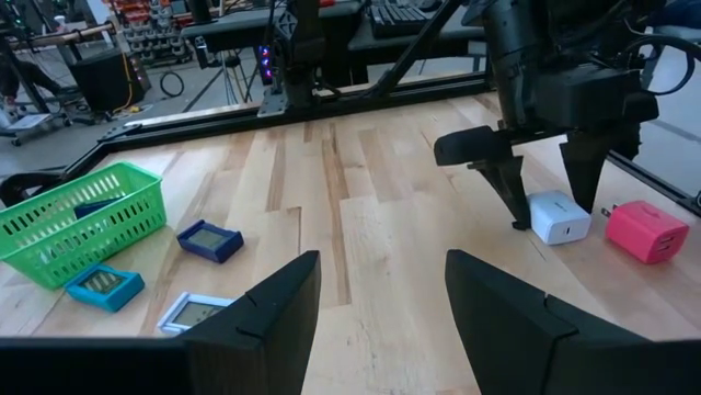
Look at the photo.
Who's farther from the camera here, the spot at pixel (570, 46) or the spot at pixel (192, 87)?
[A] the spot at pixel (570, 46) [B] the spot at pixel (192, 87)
B
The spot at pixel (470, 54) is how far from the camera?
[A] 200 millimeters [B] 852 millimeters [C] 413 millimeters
B
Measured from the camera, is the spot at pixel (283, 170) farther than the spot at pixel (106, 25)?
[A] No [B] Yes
A
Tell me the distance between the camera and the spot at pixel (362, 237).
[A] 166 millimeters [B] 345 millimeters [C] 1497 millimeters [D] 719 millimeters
B
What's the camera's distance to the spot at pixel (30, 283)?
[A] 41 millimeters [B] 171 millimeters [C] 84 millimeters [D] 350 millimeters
D
